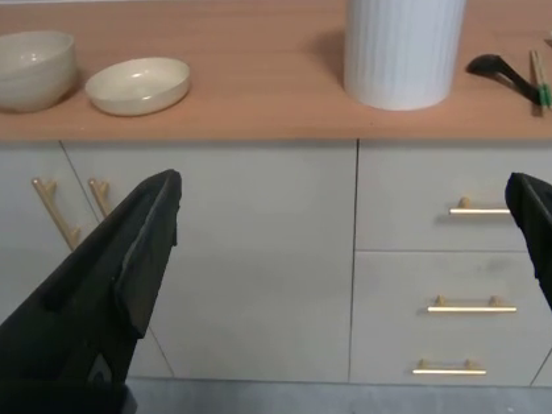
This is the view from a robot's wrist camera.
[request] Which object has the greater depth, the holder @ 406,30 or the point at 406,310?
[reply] The point at 406,310
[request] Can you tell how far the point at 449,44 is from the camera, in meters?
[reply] 0.44 meters
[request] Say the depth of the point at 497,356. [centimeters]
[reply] 78 centimeters
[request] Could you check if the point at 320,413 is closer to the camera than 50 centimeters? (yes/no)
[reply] No
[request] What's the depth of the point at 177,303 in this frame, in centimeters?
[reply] 75 centimeters
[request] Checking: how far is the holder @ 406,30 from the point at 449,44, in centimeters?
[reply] 6 centimeters
